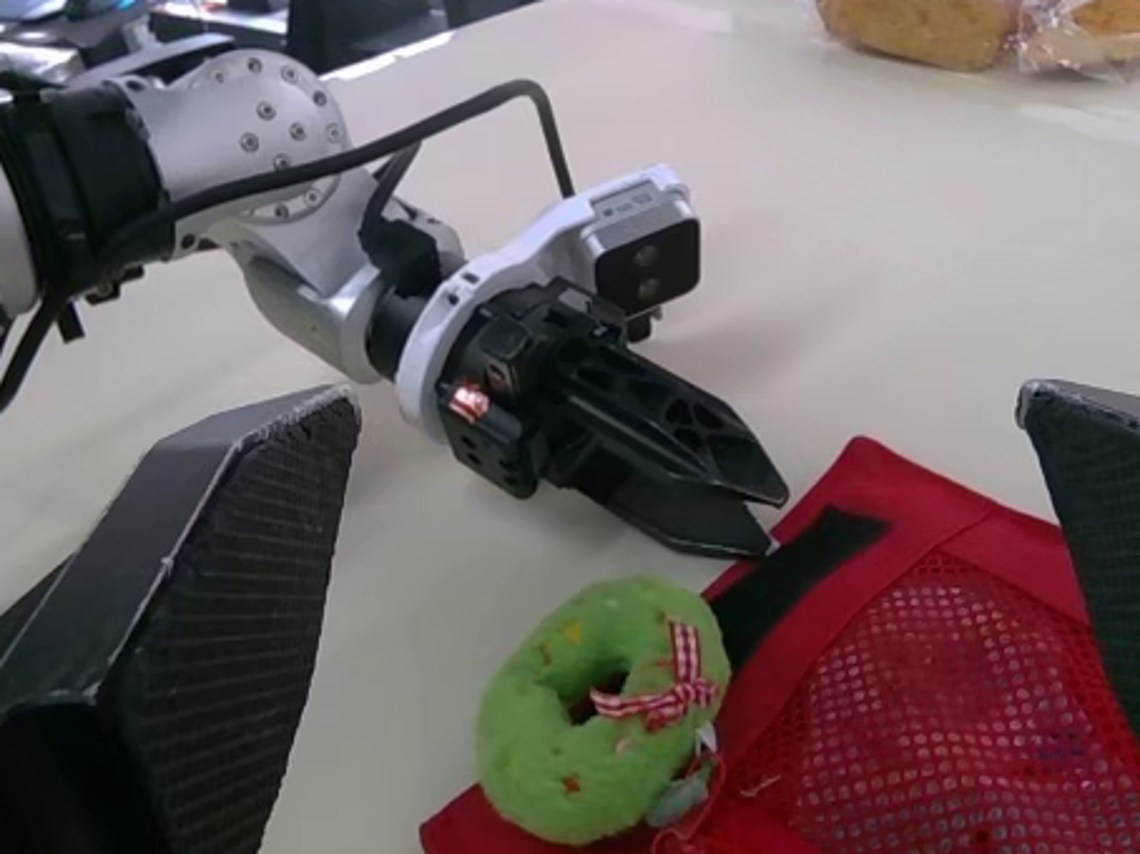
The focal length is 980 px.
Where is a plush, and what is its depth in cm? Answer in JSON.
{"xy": [571, 772], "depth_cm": 22.7}
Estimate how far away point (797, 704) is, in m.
0.244
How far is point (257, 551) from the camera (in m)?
0.076
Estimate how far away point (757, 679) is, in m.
0.252
